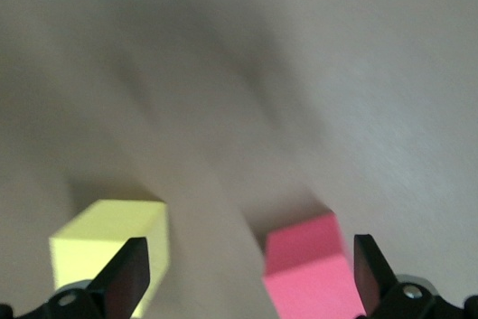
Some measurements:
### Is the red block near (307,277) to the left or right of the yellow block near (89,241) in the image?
Right.

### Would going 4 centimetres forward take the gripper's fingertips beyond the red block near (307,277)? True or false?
False.

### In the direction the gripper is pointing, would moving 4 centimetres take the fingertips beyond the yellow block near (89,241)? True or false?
False.

